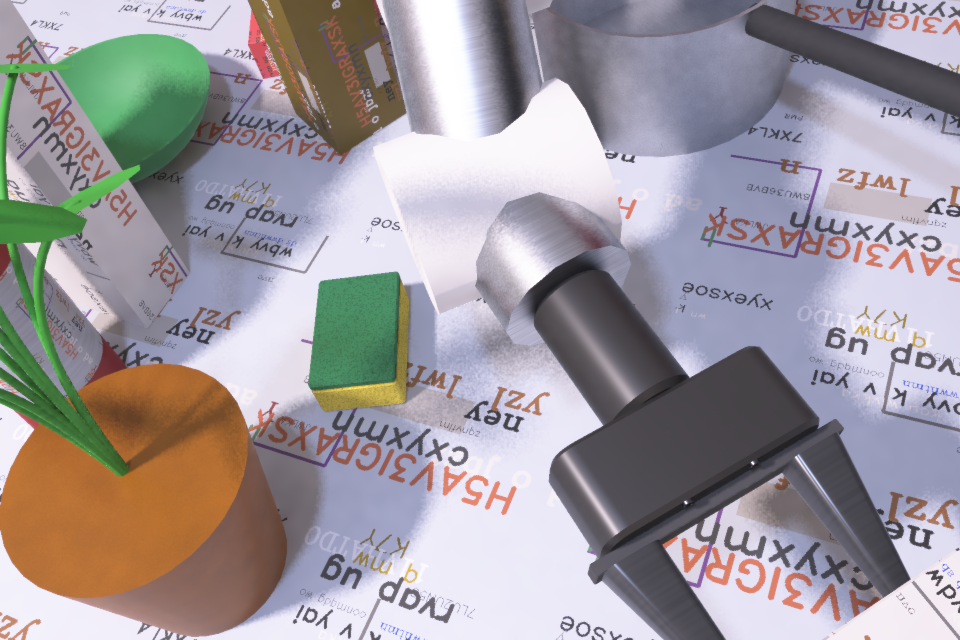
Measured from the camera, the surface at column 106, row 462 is 48.9 centimeters away.
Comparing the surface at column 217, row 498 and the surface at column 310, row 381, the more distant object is the surface at column 310, row 381.
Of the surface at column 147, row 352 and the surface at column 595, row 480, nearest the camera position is the surface at column 595, row 480.
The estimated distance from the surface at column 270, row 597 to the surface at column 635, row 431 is 28.7 centimeters.
